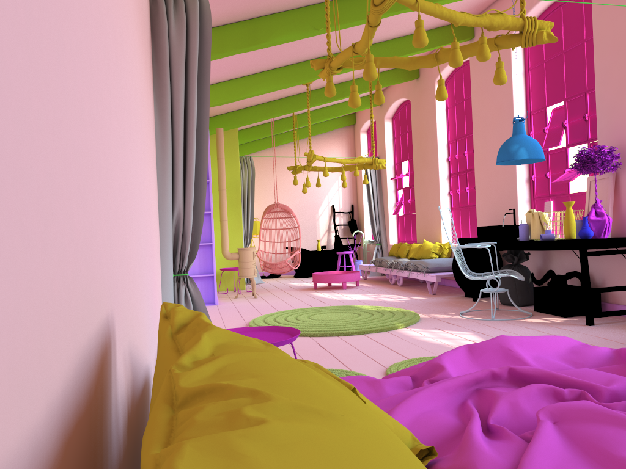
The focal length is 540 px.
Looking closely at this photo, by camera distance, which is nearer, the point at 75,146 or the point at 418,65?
the point at 75,146

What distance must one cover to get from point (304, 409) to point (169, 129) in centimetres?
311

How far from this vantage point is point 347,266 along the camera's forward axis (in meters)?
12.0

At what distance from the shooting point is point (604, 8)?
5629 mm

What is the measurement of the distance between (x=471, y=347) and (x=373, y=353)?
215 centimetres

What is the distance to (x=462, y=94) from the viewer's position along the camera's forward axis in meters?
9.04

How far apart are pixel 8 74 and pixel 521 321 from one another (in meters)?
5.56

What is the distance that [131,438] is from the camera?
1.58 meters

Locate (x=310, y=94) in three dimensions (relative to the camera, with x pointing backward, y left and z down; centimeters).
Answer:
(-968, 4, -261)

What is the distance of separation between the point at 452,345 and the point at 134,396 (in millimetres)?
3348

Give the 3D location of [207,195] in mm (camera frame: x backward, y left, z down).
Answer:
(-8307, 1616, -700)

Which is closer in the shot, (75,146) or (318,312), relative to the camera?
(75,146)

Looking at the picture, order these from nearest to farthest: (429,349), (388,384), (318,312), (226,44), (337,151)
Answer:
(388,384) → (429,349) → (226,44) → (318,312) → (337,151)

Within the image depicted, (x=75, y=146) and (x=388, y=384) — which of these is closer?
(x=75, y=146)

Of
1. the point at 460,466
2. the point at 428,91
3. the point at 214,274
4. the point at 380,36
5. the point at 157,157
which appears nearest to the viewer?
the point at 460,466

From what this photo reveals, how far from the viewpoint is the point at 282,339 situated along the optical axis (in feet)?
9.49

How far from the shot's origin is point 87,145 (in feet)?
3.66

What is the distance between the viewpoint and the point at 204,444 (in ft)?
1.78

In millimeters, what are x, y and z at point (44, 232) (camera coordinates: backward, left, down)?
(-765, 378, -12)

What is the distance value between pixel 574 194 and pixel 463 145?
2.86 meters

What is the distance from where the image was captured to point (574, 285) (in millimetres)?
6099

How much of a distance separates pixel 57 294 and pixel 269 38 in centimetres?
509

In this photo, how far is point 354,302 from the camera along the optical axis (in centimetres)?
768
